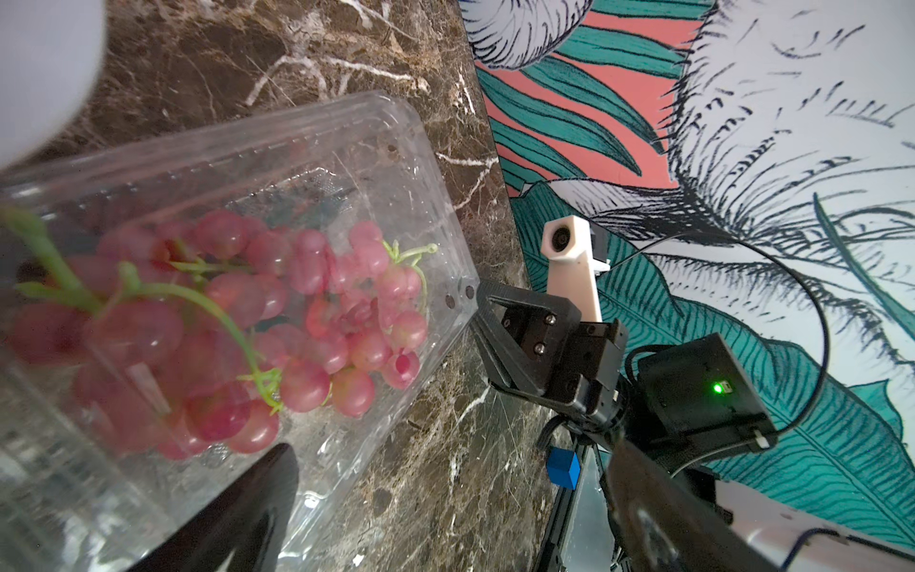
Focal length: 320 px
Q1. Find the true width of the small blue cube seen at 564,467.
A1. 4.4 centimetres

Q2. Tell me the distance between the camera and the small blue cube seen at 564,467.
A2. 40.7 centimetres

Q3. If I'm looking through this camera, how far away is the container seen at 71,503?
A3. 11.4 centimetres

